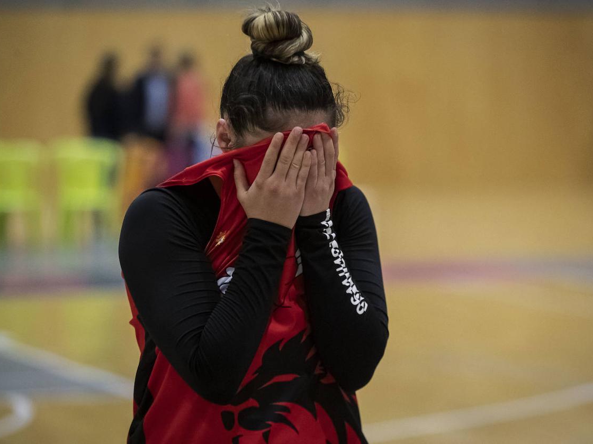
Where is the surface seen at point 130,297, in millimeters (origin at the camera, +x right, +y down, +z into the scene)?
(-274, 126, 2653)

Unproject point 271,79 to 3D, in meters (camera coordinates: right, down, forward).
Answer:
(-0.04, -0.23, 2.63)

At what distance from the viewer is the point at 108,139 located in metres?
21.0

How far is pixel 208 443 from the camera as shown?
2503 millimetres

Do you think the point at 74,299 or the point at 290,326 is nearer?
the point at 290,326

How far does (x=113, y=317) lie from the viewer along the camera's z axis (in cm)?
1149

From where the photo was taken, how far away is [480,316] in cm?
1172

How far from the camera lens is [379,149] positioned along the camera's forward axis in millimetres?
29604

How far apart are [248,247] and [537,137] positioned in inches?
1132

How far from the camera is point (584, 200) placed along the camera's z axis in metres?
26.9

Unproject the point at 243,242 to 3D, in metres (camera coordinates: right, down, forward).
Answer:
(-0.08, 0.03, 2.54)

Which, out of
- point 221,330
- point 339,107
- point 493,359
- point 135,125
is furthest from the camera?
point 135,125

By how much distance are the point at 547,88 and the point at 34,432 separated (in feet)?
81.2

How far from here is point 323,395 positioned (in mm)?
2631

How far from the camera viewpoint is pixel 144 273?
2505 millimetres

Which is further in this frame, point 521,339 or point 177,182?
point 521,339

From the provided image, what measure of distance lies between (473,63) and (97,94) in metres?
11.0

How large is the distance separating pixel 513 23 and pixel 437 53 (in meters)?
1.67

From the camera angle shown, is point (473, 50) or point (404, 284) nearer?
point (404, 284)

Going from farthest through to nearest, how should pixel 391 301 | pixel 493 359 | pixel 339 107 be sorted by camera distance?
pixel 391 301
pixel 493 359
pixel 339 107

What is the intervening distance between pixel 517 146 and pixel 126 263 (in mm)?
28494

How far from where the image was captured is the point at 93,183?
17712 millimetres

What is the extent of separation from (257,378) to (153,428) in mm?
205
